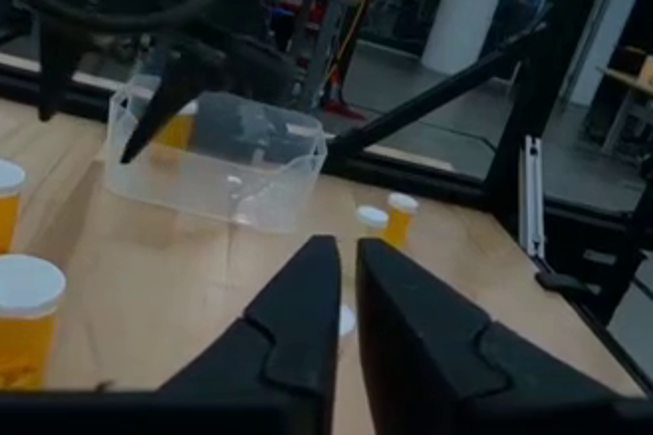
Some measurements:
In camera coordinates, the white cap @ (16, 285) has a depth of 29.3cm.
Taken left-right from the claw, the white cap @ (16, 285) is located 13.9cm to the left.
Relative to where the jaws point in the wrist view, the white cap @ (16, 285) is 9.7cm down.
